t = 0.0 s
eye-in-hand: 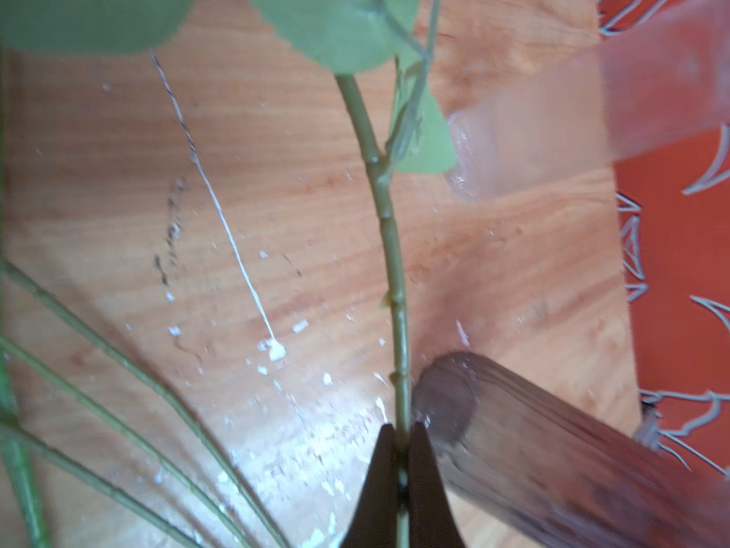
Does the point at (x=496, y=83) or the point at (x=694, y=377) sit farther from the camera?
point at (x=694, y=377)
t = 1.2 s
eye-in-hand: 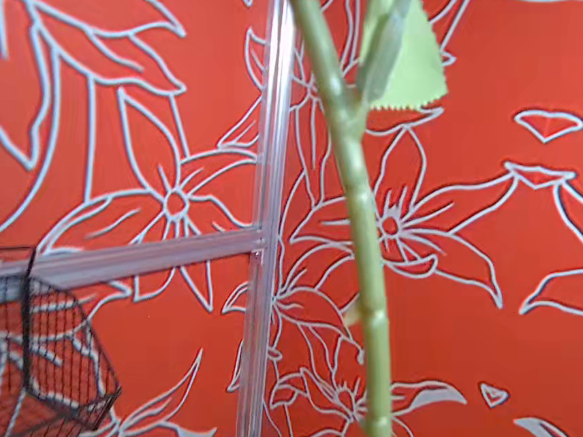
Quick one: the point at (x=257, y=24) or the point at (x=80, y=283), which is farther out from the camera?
point at (x=257, y=24)
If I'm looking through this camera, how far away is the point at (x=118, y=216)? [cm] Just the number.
63.5
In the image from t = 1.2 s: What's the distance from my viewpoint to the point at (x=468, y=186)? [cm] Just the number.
62.1
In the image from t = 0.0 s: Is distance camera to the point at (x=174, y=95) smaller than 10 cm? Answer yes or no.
no
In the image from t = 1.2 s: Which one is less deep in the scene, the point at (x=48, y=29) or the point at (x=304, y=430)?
point at (x=48, y=29)
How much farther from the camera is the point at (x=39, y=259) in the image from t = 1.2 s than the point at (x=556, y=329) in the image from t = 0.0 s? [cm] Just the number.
19.6
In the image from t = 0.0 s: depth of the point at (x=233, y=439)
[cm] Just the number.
20.7
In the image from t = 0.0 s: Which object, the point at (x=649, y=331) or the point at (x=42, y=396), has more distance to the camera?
point at (x=649, y=331)
